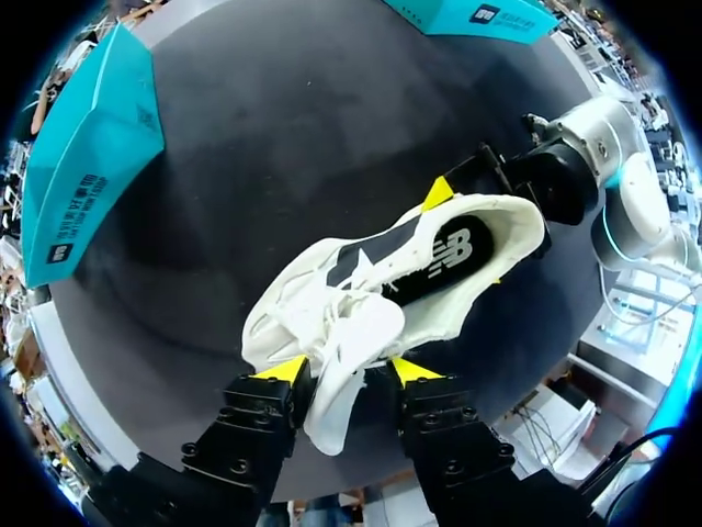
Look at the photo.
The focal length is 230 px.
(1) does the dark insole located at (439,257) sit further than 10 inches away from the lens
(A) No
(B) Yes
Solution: A
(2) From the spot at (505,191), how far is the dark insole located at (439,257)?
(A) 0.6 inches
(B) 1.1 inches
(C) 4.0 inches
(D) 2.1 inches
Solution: C
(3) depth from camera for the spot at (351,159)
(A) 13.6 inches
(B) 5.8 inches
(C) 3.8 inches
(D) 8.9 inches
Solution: D
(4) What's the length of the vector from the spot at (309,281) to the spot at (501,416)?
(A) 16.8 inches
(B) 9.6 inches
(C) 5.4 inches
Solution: A
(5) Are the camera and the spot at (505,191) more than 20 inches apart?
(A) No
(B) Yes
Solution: A
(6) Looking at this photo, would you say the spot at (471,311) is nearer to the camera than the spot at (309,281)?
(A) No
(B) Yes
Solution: A
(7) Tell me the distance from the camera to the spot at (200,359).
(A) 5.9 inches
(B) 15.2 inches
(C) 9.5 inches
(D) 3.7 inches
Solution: C
